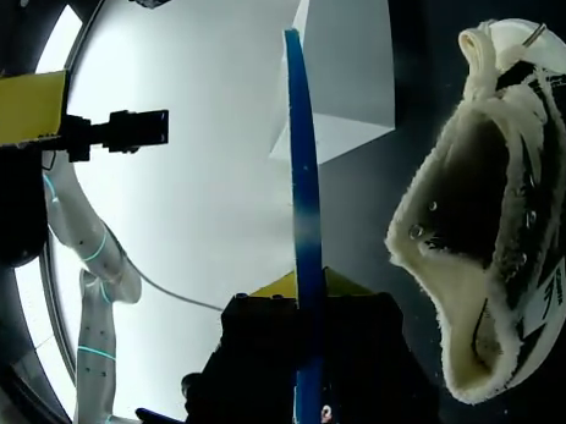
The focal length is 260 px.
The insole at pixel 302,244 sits 3.3 inches from the camera.
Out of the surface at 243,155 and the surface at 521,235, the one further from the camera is the surface at 243,155.
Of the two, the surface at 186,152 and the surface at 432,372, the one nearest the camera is the surface at 432,372.
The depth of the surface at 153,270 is 57.8 inches.
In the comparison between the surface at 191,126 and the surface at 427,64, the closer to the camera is the surface at 427,64.
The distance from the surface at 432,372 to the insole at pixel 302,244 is 9.6 inches.
